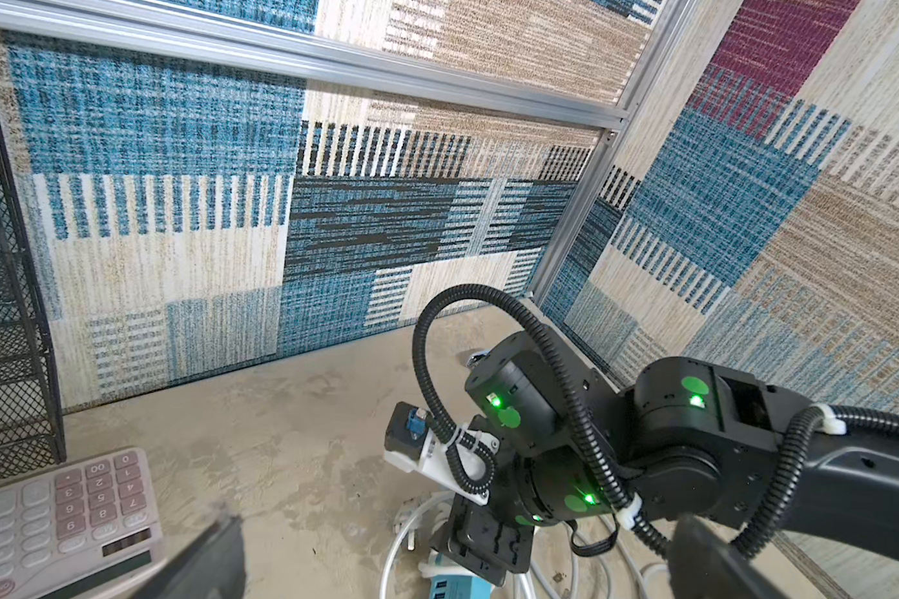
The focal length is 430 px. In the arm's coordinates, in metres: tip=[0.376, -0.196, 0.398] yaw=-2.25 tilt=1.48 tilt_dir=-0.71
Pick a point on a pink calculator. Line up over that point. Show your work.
Pink calculator: at (62, 543)
Going straight down, the gripper lands: below the image
Error right in the image ≈ -0.235 m
Error up in the image ≈ 0.143 m
Image right, in the arm's axes = (cos(yaw), sin(yaw)) = (cos(-2.25), sin(-2.25)) = (-0.628, -0.778)
Image up, in the arm's axes = (-sin(yaw), cos(yaw)) = (0.778, -0.628)
Move = error right * image right + error up * image up = -0.235 * (-0.628, -0.778) + 0.143 * (0.778, -0.628) = (0.259, 0.093) m
New position = tip + move = (0.376, -0.196) + (0.259, 0.093) = (0.635, -0.103) m
Length of the move = sqrt(0.259^2 + 0.093^2) = 0.275 m
Already lined up (within 0.02 m)? 0.275 >= 0.02, so no
